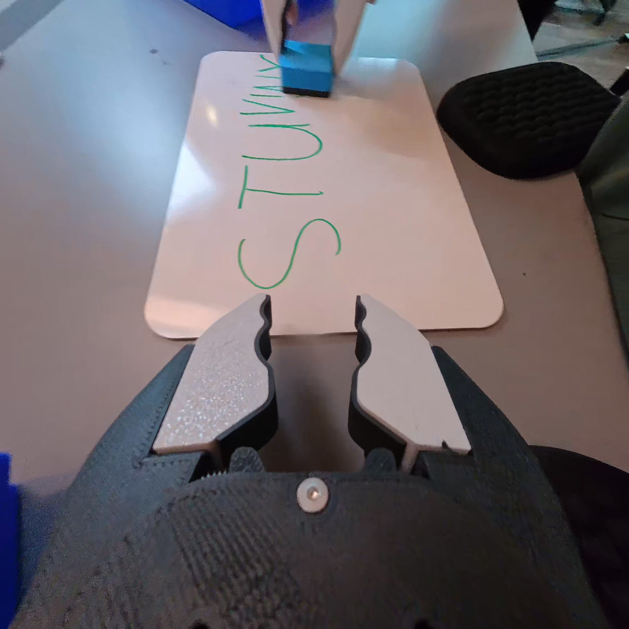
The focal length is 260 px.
Q1. From where this photo was taken, how far away is pixel (35, 304)? Answer in metres. Round it.
A1. 0.16 m

Q2. How far does the camera sit from pixel (91, 446)? Answer in metres. Round it.
A2. 0.13 m

Q3. Would pixel (206, 15) be farther from the viewpoint than pixel (576, 188)? Answer yes or no.
A3. Yes

Q4. Give the depth of pixel (255, 445) relative to the camera. Answer in metres. Round it.
A4. 0.07 m

